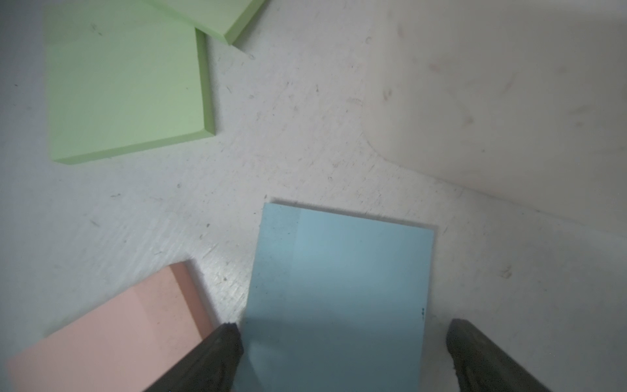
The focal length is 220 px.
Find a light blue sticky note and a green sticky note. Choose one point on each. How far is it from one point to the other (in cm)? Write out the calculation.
Light blue sticky note: at (334, 321), depth ≈ 9.6 cm
Green sticky note: at (129, 94), depth ≈ 11.1 cm
Offset across the image ≈ 14.4 cm
Depth offset = 11.1 - 9.6 = 1.5 cm
Straight-line distance = √(offset across the image² + depth offset²) = √(14.4² + 1.5²) = 14.5 cm
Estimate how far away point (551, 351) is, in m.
0.092
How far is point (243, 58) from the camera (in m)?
0.111
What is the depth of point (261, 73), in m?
0.110
